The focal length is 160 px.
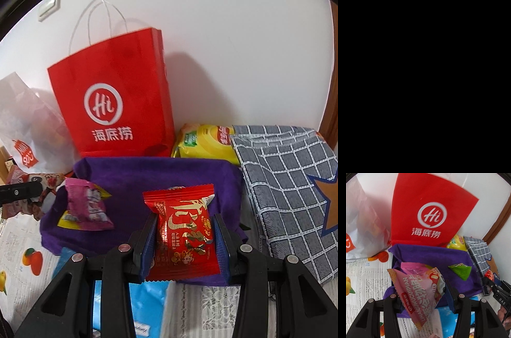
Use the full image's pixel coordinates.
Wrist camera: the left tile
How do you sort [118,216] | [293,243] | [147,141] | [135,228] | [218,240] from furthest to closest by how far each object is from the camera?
1. [147,141]
2. [118,216]
3. [135,228]
4. [293,243]
5. [218,240]

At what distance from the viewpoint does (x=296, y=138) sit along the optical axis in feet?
0.880

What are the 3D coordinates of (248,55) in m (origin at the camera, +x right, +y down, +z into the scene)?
(0.168, -0.262, 0.261)

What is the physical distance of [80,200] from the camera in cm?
22.4

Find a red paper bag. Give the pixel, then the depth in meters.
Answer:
[114, 104], 0.256 meters

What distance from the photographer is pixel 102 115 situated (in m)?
0.274

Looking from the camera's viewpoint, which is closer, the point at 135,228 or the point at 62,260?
the point at 62,260

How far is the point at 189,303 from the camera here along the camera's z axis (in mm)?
149

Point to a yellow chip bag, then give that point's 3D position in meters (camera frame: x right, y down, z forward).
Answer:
(205,143), at (0.074, -0.053, 0.317)

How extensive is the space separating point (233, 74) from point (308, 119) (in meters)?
0.270

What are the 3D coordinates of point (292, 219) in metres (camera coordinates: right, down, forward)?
(0.181, 0.075, 0.178)

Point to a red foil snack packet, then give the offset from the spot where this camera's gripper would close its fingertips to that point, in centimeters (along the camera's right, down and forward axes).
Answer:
(179, 208), offset (-0.7, -1.6, -2.0)

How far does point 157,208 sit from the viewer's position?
4.37 inches

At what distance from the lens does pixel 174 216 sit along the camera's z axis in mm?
103

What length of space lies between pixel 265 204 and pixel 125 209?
0.226m

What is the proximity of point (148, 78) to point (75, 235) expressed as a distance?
279 mm

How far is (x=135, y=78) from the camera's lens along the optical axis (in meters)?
0.218

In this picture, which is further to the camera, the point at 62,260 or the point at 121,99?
the point at 121,99

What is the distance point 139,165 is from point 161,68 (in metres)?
0.191

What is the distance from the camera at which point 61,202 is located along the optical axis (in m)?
0.263

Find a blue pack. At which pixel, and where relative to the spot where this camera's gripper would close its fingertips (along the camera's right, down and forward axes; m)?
(145, 299), offset (-0.041, 0.083, -0.010)
